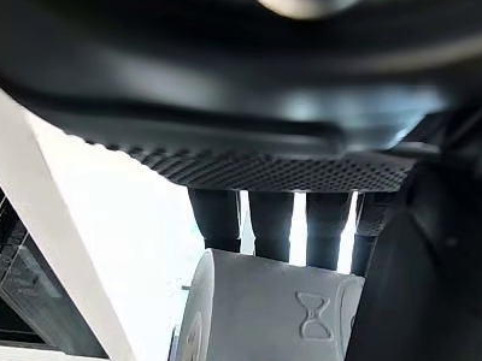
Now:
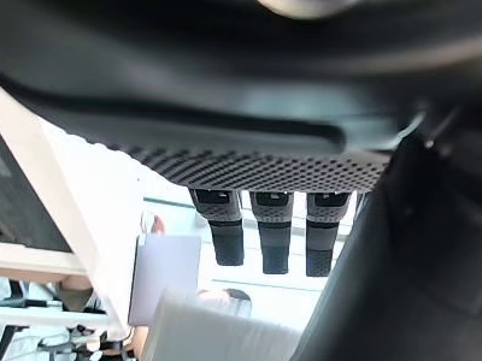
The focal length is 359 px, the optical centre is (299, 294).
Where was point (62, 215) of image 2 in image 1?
[102, 332]
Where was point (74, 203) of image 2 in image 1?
[115, 322]
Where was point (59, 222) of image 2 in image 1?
[99, 337]
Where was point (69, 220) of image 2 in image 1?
[109, 335]
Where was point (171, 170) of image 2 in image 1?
on the gripper
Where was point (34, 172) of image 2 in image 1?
[79, 299]
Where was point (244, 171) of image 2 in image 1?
on the gripper
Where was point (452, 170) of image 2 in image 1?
on the gripper
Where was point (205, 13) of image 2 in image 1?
on the gripper
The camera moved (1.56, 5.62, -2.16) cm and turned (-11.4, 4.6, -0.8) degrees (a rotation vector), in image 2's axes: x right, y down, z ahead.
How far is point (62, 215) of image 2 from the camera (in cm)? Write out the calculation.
Same point in image 1: (102, 332)
Lens distortion: small
Without the rotation = (102, 332) rotated by (11.4, -4.6, 0.8) degrees = (63, 257)
Parallax in y = 257 - 215 = 42 px
Pixels from centre = 257 - 294 = -37 px
Depth = (focal length × move down - pixels from centre × move ahead) / parallax = (359 × 5.62 - (-37) × (-2.16)) / 42 = (2017.58 - 79.92) / 42 = 1937.66 / 42 = 46.1 cm
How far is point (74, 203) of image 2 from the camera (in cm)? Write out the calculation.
Same point in image 1: (115, 322)
Lens distortion: small
Without the rotation = (115, 322) rotated by (11.4, -4.6, 0.8) degrees = (76, 247)
Parallax in y = 247 - 203 = 44 px
Pixels from centre = 247 - 294 = -47 px
Depth = (focal length × move down - pixels from centre × move ahead) / parallax = (359 × 5.62 - (-47) × (-2.16)) / 44 = (2017.58 - 101.52) / 44 = 1916.06 / 44 = 43.5 cm
